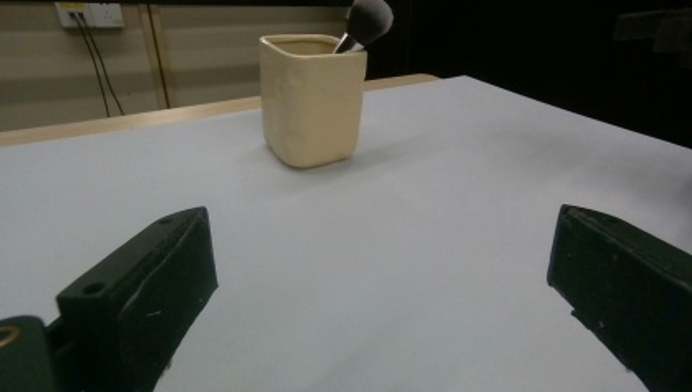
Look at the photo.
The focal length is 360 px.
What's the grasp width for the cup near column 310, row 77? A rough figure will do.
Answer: 10 cm
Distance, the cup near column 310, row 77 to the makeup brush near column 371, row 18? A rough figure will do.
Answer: 7 cm
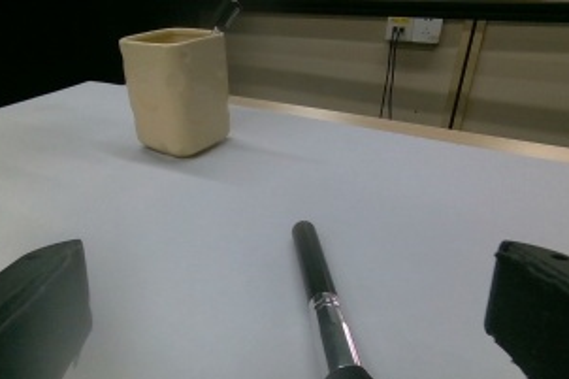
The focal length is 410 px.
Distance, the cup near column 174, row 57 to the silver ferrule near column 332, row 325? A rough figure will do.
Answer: 27 cm
